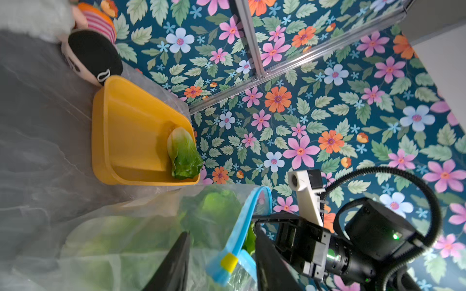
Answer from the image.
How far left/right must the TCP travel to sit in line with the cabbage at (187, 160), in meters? left: 0.124 m
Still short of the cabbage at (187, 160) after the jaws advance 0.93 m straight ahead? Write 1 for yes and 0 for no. 0
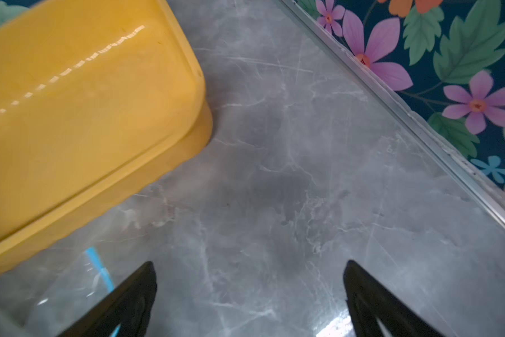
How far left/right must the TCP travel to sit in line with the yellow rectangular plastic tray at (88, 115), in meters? left: 0.227 m
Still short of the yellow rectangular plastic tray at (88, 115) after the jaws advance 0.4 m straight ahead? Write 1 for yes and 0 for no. 0
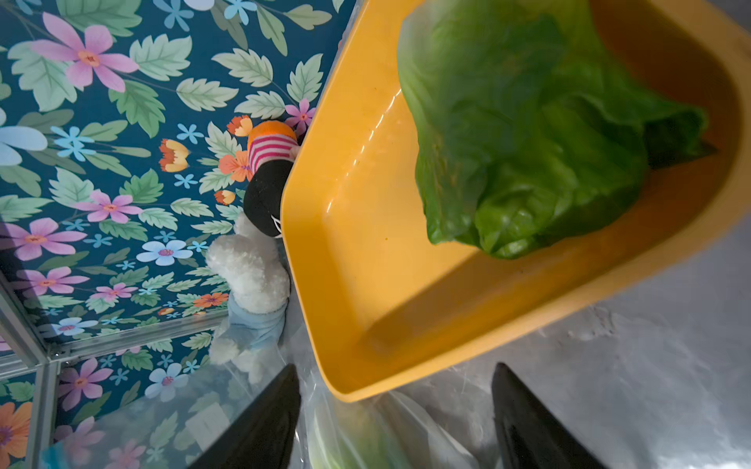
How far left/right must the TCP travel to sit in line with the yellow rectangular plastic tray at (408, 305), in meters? right: 0.020 m
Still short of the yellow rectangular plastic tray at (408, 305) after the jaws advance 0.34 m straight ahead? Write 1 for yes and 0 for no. 0
